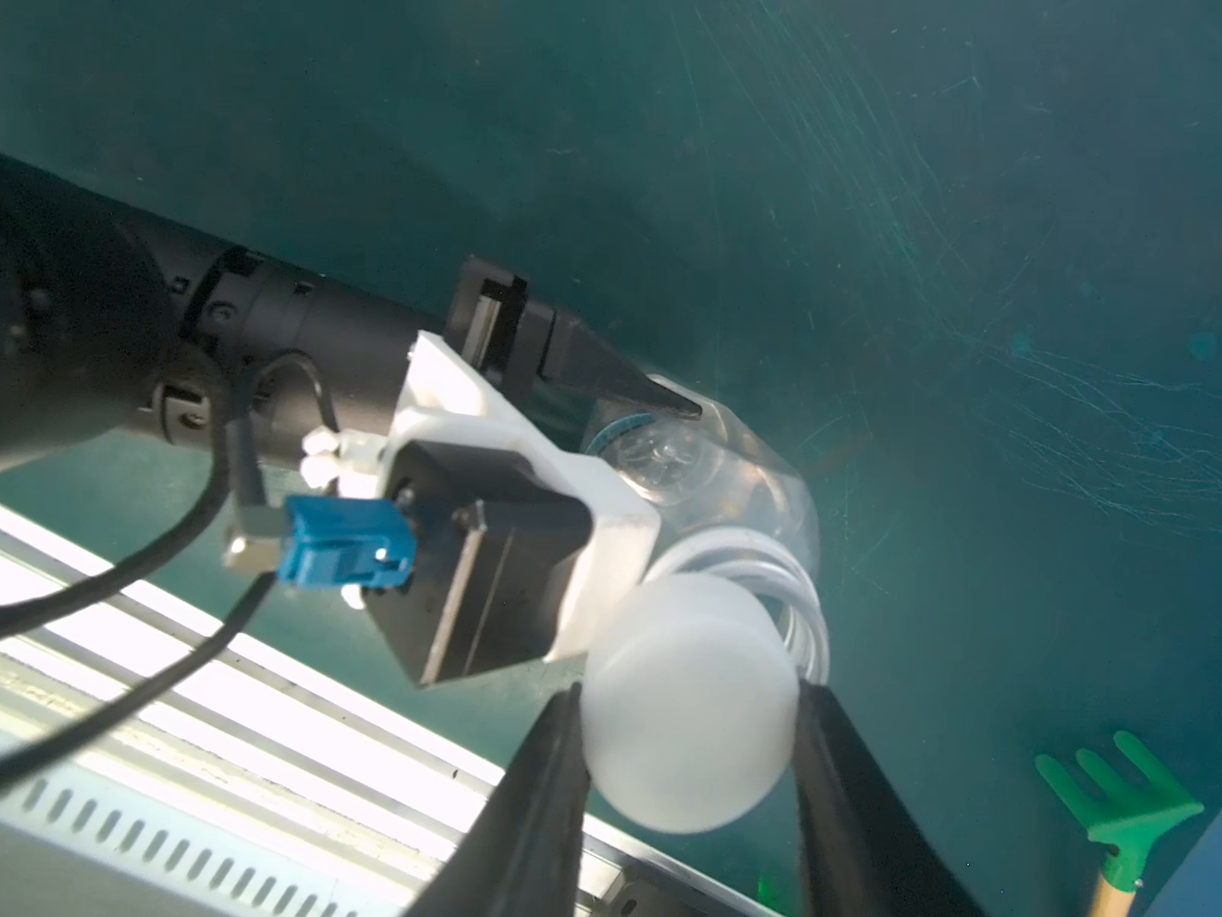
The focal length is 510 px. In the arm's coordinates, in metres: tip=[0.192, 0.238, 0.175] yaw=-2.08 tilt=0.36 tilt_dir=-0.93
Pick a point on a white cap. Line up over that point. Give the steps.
White cap: at (687, 738)
Going straight down, the gripper lands at: (674, 723)
Error right in the picture ≈ 0.002 m
Error up in the picture ≈ 0.003 m
Picture right, in the arm's axes = (cos(yaw), sin(yaw)) = (cos(-2.08), sin(-2.08)) = (-0.487, -0.873)
Picture up, in the arm's axes = (-sin(yaw), cos(yaw)) = (0.873, -0.487)
Move = error right × picture right + error up × picture up = 0.002 × (-0.487, -0.873) + 0.003 × (0.873, -0.487) = (0.002, -0.003) m
Goal = tip + move = (0.192, 0.238) + (0.002, -0.003) = (0.194, 0.235) m
Length of the move = √(0.002² + (-0.003)²) = 0.004 m
Lined up to begin with (within 0.02 m)? 0.004 < 0.02, so yes
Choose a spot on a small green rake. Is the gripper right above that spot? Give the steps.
Small green rake: at (1120, 802)
Going straight down, the gripper lands at: (674, 723)
Error right in the picture ≈ 0.283 m
Error up in the picture ≈ -0.175 m
Picture right, in the arm's axes = (cos(yaw), sin(yaw)) = (cos(-2.08), sin(-2.08)) = (-0.487, -0.873)
Picture up, in the arm's axes = (-sin(yaw), cos(yaw)) = (0.873, -0.487)
Move = error right × picture right + error up × picture up = 0.283 × (-0.487, -0.873) + (-0.175) × (0.873, -0.487) = (-0.291, -0.162) m
Goal = tip + move = (0.192, 0.238) + (-0.291, -0.162) = (-0.099, 0.076) m
Length of the move = √((-0.291)² + (-0.162)²) = 0.333 m
Lined up (within 0.02 m)? 0.333 ≥ 0.02, so no
